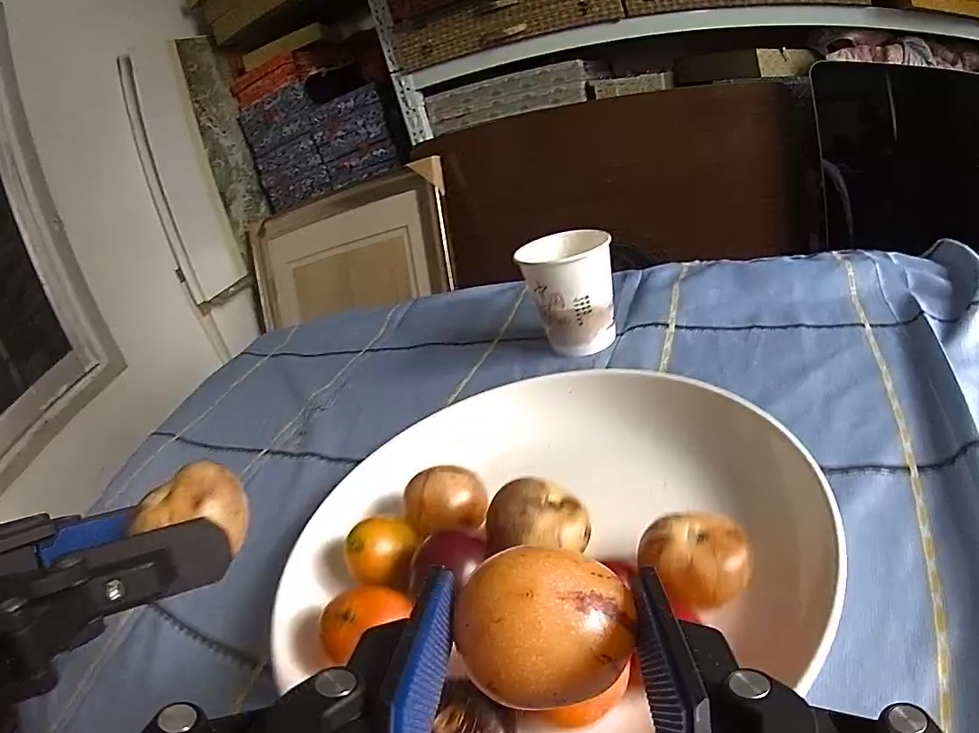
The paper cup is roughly 0.060 m across.
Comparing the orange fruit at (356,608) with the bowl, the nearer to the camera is the orange fruit.
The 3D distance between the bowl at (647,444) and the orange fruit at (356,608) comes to 0.175 m.
